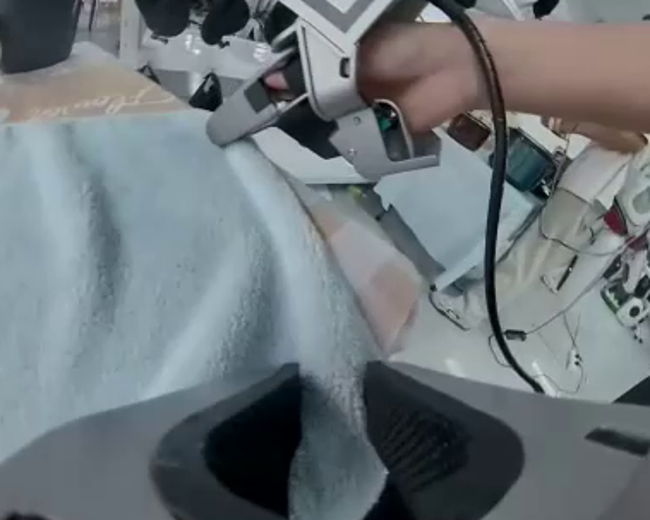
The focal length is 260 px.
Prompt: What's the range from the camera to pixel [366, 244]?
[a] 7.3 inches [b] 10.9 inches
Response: [a]

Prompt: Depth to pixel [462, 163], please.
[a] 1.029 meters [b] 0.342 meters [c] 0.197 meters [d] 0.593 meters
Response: [a]

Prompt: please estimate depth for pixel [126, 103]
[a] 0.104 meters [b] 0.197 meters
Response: [b]

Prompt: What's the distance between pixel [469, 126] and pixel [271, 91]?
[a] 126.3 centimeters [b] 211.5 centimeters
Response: [a]

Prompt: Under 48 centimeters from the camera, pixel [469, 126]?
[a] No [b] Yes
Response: [a]

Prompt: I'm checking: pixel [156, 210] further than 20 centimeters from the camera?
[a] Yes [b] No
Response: [b]

